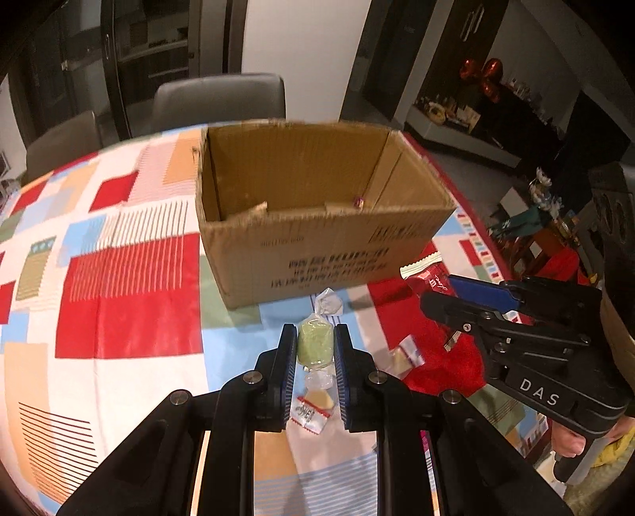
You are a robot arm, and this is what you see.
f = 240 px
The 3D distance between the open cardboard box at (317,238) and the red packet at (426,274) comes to 86 millimetres.
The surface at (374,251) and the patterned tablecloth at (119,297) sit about 325 millimetres from each other.
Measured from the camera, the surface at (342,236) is 196 millimetres away.
